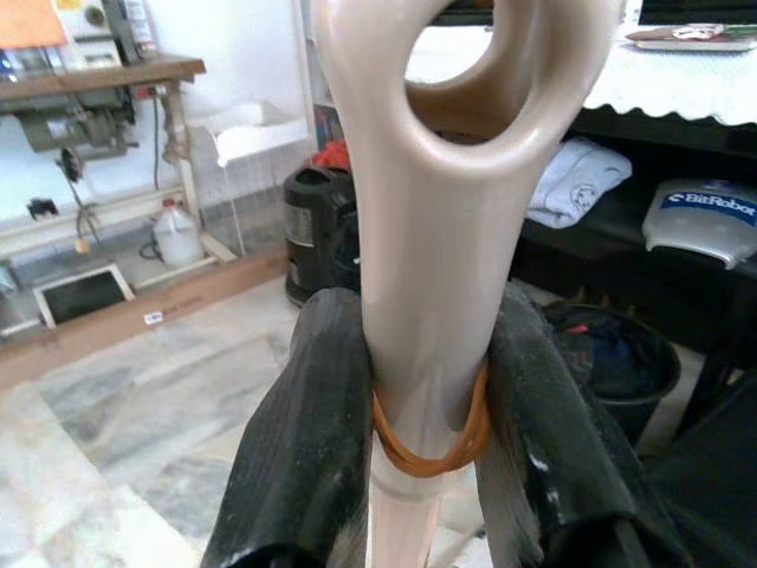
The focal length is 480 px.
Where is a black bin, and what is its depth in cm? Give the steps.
Pixel: (629, 366)
Opposite edges: (576, 304), (658, 403)
Size in the image = √((658 − 576)² + (403 − 304)²) = 129 px
Real size ≈ 23.9 cm
Distance from the camera = focal length × real size / size in the image = 480 × 23.9 / 129 = 88.9 cm
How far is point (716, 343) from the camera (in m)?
0.869
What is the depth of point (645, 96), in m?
0.841
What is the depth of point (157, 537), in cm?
90.7
